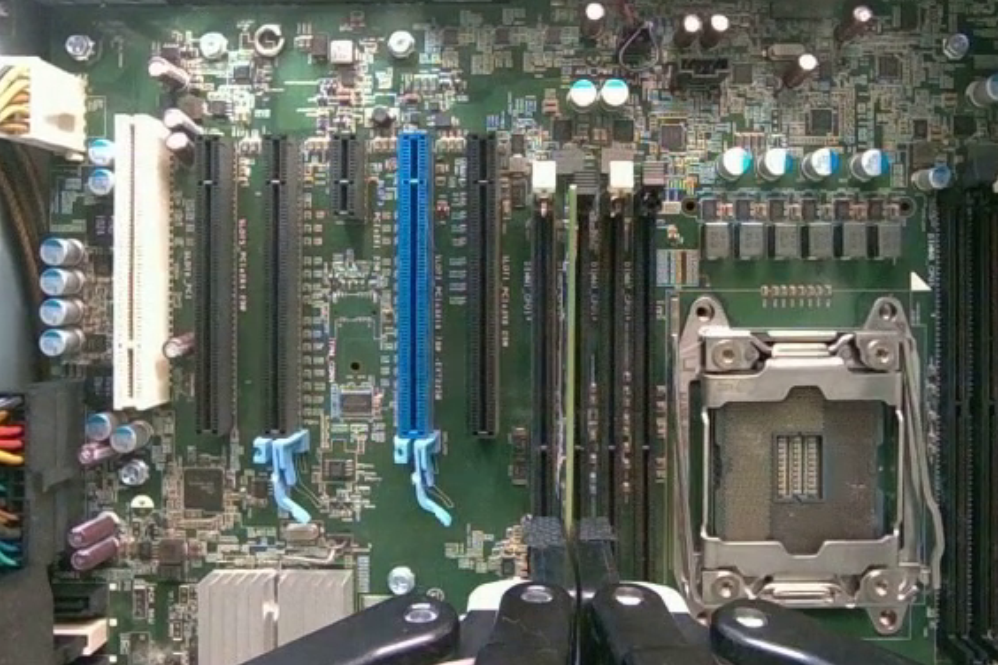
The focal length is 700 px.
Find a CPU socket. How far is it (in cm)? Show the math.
Position in the image: (797, 458)
Opposite edges: (677, 467), (926, 464)
Apparent size = √((926 - 677)² + (467 - 464)²) = 249 px
Actual size ≈ 7.7 cm
Distance from the camera = focal length × actual size / apparent size = 700 × 7.7 / 249 = 21.6 cm
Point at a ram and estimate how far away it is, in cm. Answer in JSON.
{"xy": [572, 359], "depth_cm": 21.3}
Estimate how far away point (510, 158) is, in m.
0.217
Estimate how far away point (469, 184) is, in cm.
21.1
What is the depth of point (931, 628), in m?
0.216
